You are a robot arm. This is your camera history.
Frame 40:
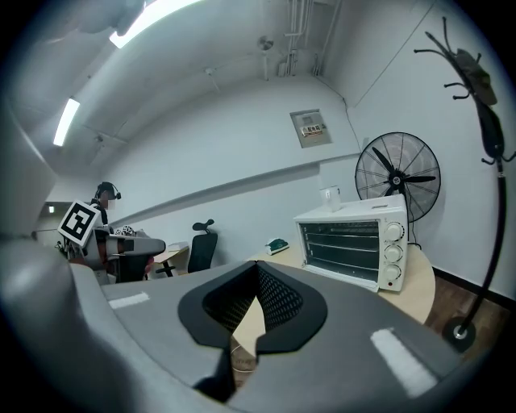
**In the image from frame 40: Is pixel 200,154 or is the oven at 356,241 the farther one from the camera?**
Pixel 200,154.

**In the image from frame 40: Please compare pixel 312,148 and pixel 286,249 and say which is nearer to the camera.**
Pixel 286,249.

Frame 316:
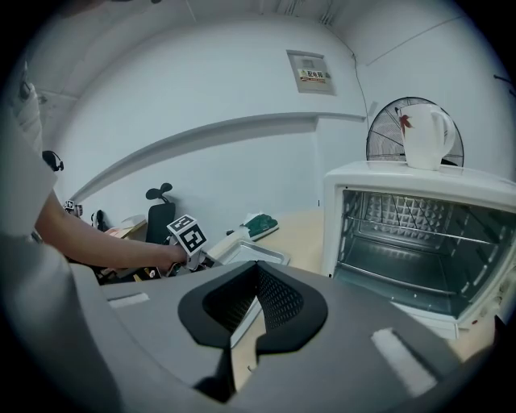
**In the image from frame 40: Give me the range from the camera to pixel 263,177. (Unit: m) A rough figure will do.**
About 1.6m.

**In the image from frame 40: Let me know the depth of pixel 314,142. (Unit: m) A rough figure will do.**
About 1.4m.

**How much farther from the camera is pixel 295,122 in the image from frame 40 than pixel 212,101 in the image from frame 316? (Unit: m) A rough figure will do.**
0.6m.

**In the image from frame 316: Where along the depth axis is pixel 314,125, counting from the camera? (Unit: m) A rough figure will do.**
About 1.1m.

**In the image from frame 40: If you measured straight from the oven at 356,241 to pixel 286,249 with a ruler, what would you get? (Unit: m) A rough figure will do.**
About 0.6m.

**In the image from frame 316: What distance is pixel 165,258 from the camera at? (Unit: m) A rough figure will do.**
About 0.2m.

